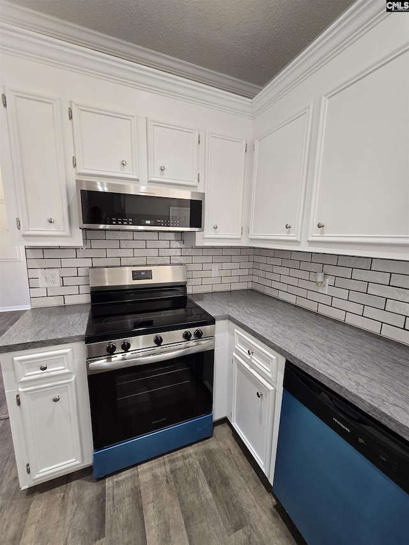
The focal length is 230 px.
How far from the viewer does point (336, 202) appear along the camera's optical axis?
1152 mm

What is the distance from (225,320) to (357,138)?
4.10 ft

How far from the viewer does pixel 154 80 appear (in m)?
1.46

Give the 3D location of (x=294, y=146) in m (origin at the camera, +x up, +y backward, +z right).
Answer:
(0.78, -1.40, 0.56)

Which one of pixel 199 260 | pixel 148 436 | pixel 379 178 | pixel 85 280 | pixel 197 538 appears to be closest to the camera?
pixel 379 178

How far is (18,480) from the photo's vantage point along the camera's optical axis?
139 cm

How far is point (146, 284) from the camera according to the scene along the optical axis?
184 centimetres

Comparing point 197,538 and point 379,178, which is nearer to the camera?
point 379,178

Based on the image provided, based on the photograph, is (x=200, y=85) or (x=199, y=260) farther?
(x=199, y=260)

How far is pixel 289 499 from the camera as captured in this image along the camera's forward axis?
1136mm

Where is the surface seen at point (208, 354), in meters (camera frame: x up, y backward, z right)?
(-0.56, -1.54, 0.02)

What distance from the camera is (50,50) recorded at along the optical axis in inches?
48.9

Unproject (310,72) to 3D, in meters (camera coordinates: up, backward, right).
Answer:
(1.11, -1.25, 0.59)

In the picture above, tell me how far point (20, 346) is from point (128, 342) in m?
0.51

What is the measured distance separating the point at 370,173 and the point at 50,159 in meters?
1.69

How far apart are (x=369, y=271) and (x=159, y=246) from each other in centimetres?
148

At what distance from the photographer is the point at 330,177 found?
1180 millimetres

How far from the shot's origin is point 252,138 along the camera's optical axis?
1.80 meters

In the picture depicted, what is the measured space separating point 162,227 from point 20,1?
1.39 meters

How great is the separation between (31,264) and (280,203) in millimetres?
1785

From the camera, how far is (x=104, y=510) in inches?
48.7

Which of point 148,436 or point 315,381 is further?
point 148,436

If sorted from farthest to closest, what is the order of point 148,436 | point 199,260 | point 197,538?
point 199,260 → point 148,436 → point 197,538
